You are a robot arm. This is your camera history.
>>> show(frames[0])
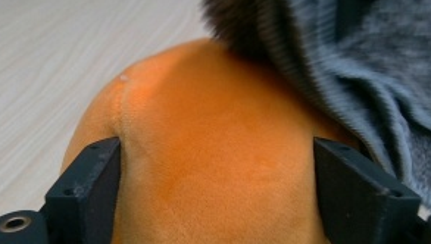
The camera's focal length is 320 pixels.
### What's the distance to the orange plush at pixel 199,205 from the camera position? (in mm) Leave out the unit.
81

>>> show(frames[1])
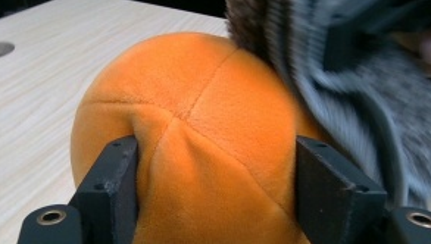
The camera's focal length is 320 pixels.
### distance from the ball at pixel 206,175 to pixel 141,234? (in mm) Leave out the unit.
26

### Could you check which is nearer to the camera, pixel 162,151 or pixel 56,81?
pixel 162,151

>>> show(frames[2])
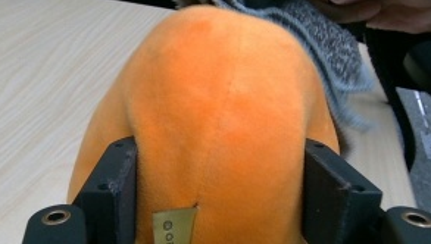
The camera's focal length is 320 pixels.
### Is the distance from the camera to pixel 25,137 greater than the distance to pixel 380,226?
yes

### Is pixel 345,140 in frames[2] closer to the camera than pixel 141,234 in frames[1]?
no

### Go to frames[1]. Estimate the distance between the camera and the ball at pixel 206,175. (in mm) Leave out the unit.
84

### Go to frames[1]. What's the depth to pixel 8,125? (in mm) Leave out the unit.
267

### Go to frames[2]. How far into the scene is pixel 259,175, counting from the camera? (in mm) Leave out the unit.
77

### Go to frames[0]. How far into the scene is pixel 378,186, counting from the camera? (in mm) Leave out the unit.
72

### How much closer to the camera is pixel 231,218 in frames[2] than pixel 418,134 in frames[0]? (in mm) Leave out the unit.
49

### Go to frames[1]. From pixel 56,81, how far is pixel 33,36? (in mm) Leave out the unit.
135

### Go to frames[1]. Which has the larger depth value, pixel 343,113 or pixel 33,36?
pixel 33,36

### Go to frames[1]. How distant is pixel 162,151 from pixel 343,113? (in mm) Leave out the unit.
74

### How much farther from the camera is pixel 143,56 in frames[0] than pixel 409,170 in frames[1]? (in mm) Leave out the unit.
191

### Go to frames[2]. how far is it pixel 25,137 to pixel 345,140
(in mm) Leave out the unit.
266

